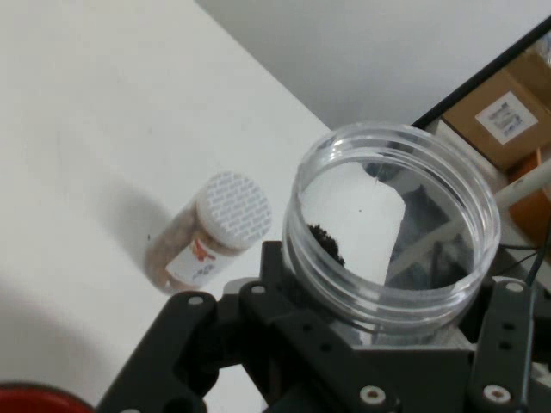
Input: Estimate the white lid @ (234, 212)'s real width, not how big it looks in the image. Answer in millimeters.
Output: Approximately 61 millimeters.
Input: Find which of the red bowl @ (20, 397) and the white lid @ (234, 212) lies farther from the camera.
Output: The white lid is further.
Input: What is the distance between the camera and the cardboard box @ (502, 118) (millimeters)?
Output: It's about 1235 millimeters away.
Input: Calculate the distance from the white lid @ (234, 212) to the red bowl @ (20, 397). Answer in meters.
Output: Around 0.192 meters, point to point.
